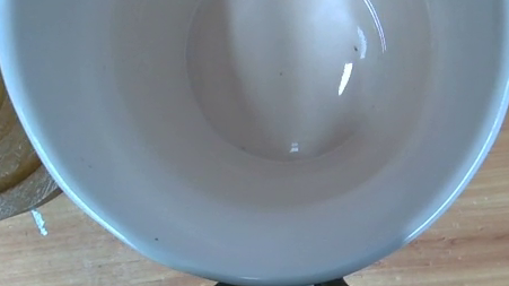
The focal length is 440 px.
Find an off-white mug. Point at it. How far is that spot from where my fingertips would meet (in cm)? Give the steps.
Where the fingertips would meet: pixel (289, 258), depth ≈ 14.9 cm
Off-white mug: pixel (264, 104), depth ≈ 13.0 cm
Ahead = object depth − fingertip depth = 13.0 − 14.9 = -1.9 cm
Right of the fingertips ≈ -0.6 cm
Down from the fingertips ≈ -4.8 cm
Distance = √(ahead² + right² + down²) = √((-1.9)² + (-0.6)² + (-4.8)²) = 5.2 cm
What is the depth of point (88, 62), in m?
0.087
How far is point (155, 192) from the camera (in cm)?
8.9
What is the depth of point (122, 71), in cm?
9.7
